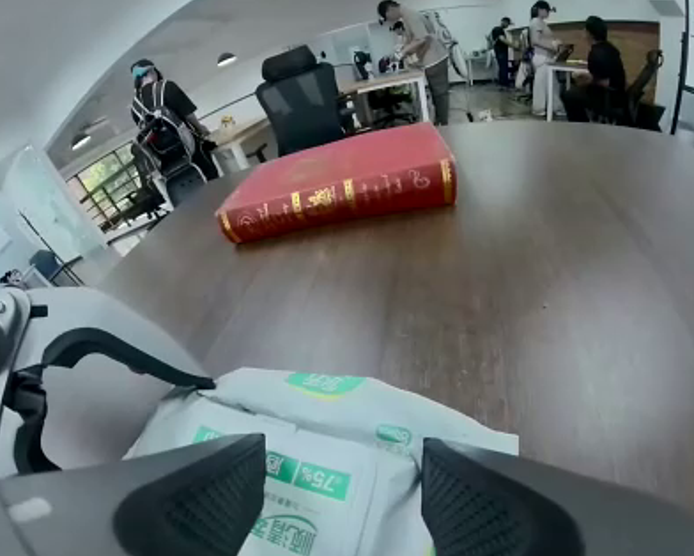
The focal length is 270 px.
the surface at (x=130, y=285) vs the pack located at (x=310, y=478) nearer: the pack located at (x=310, y=478)
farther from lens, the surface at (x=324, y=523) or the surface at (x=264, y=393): the surface at (x=264, y=393)
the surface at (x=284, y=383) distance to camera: 11.9 centimeters
